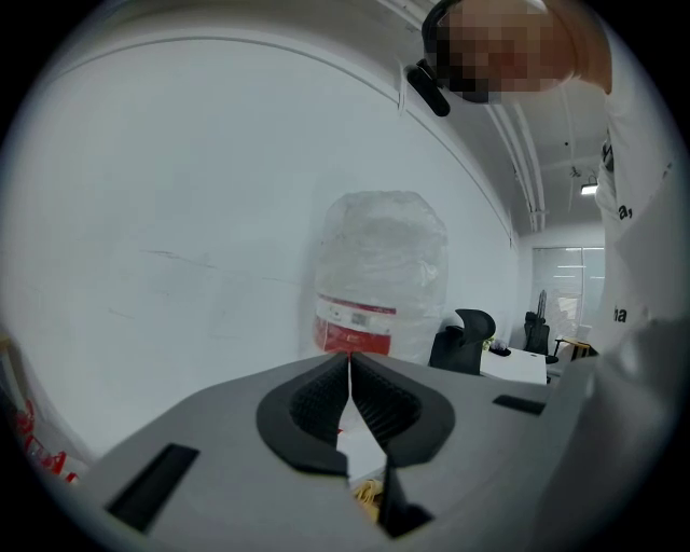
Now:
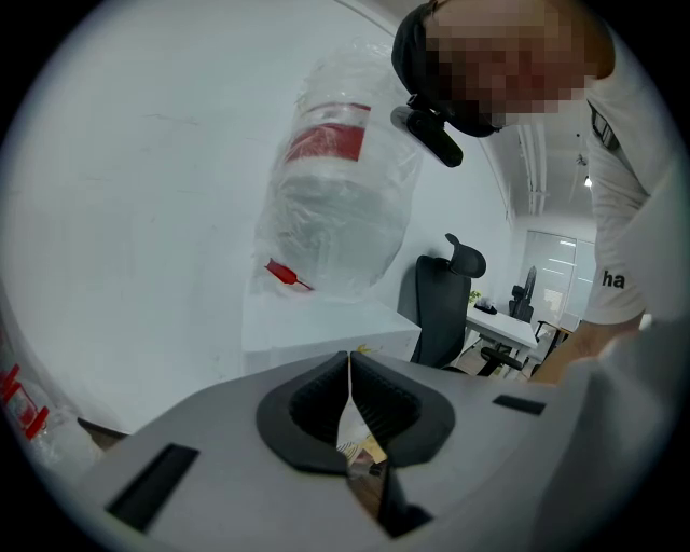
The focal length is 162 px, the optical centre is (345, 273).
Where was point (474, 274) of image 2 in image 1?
[485, 336]
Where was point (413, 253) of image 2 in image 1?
[430, 335]
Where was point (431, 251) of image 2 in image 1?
[444, 322]
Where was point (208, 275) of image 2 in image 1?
hidden
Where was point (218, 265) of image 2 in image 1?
hidden
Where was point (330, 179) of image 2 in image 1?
hidden
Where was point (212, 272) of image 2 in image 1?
hidden
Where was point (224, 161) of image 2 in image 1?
[251, 305]
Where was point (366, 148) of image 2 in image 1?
[393, 350]
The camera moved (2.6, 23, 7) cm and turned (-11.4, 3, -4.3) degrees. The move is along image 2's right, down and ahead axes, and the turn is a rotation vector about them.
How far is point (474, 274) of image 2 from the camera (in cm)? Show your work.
Match in image 1: (485, 336)
Lens distortion: too large to triangulate
Estimated depth ~ 66.5 cm
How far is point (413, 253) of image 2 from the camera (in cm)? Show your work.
Match in image 1: (430, 335)
Lens distortion: too large to triangulate
Estimated depth ~ 63.9 cm
